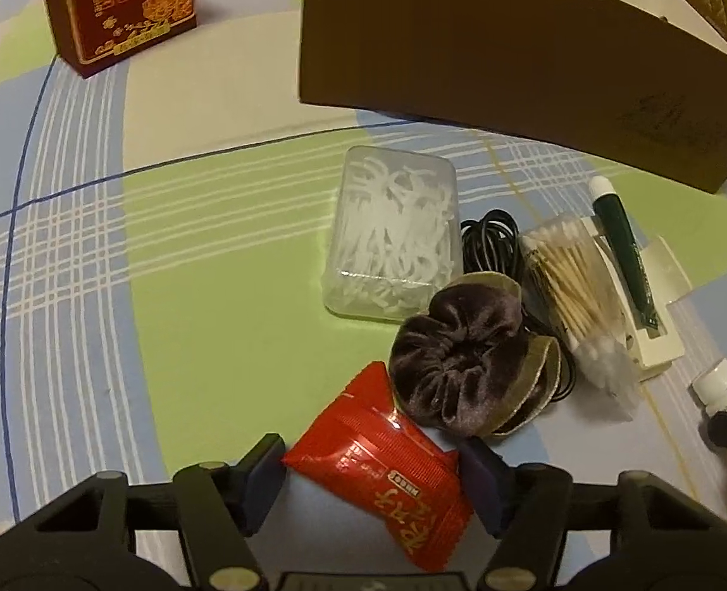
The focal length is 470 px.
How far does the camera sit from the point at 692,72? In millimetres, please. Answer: approximately 222mm
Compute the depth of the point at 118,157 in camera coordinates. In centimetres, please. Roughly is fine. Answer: approximately 24cm
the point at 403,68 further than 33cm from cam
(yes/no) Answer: no
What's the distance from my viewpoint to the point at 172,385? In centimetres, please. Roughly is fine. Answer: approximately 18cm
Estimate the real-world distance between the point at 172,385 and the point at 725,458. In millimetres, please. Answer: approximately 277mm
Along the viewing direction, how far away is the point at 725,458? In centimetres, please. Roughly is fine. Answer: approximately 19cm
